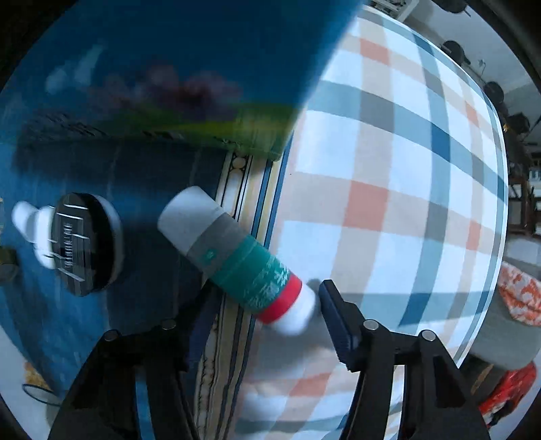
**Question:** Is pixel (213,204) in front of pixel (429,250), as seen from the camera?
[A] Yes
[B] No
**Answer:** [A]

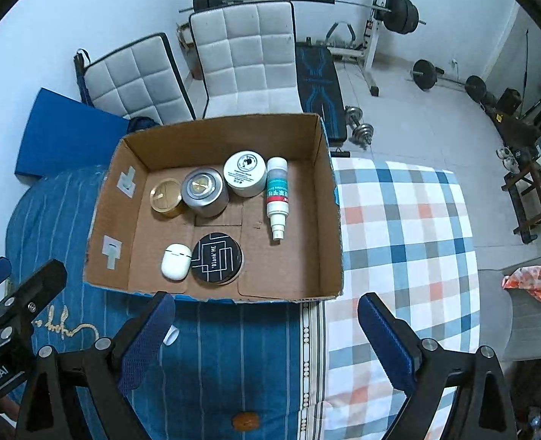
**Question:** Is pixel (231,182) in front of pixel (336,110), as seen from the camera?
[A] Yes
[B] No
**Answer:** [A]

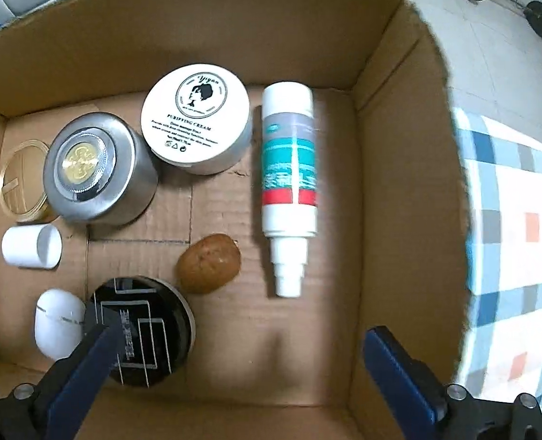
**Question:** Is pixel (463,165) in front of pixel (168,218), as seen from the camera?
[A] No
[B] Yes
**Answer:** [B]

